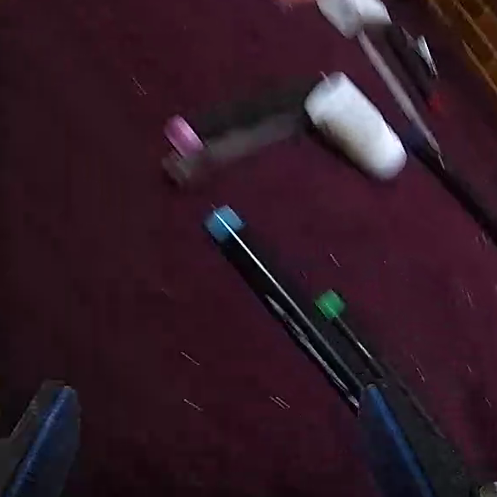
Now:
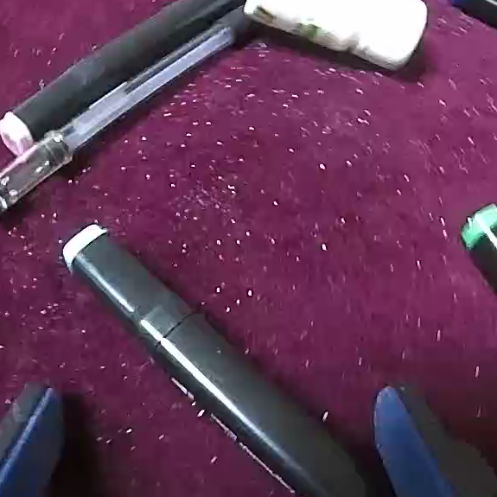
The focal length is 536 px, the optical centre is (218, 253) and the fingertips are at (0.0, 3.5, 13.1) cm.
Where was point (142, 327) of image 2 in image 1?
[269, 280]
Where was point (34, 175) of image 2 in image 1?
[198, 169]
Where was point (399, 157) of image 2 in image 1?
[370, 234]
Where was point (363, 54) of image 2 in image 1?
[363, 167]
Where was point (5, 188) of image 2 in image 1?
[184, 170]
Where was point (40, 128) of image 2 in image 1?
[203, 140]
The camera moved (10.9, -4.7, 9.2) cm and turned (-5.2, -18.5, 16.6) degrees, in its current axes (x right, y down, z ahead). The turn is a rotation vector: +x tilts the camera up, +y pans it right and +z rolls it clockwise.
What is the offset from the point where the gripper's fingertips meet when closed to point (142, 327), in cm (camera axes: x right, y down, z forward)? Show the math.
Match in image 1: (269, 280)
Lens distortion: small
Without the rotation = (269, 280) rotated by (5.2, 18.5, -16.6) degrees = (453, 188)
Disparity in x = 453 - 142 = 311 px
Pixels from centre = 453 - 218 = 235 px
Depth = (focal length * move right - pixels from centre * move ahead) / disparity = (536 * 10.9 - 235 * 9.2) / 311 = (5842.4 - 2162) / 311 = 3680.4 / 311 = 11.8 cm
Right of the camera = (x - centre x) * depth / focal length = (142 - 218) * 11.8 / 536 = -1.7 cm
Down from the camera = (y - centre y) * depth / focal length = (327 - 253) * 11.8 / 536 = 1.6 cm
Offset = (right, down, depth) - fingertips = (-1.7, 1.6, 11.8) - (0.0, 3.5, 13.1) = (-1.7, -1.9, -1.3) cm
Between the fingers? no
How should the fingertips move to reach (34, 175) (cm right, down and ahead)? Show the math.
Match in image 1: (198, 169)
Lens distortion: small
Without the rotation = (198, 169) rotated by (5.2, 18.5, -16.6) degrees = (342, 99)
Disparity in x = 342 - 34 = 308 px
Pixels from centre = 342 - 218 = 124 px
Depth = (focal length * move right - pixels from centre * move ahead) / disparity = (536 * 10.9 - 124 * 9.2) / 308 = (5842.4 - 1140.8) / 308 = 4701.6 / 308 = 15.3 cm
Right of the camera: about -5.5 cm
Down from the camera: about -2.4 cm
Offset = (right, down, depth) - fingertips = (-5.5, -2.4, 15.3) - (0.0, 3.5, 13.1) = (-5.5, -5.9, 2.2) cm
Between the fingers? no
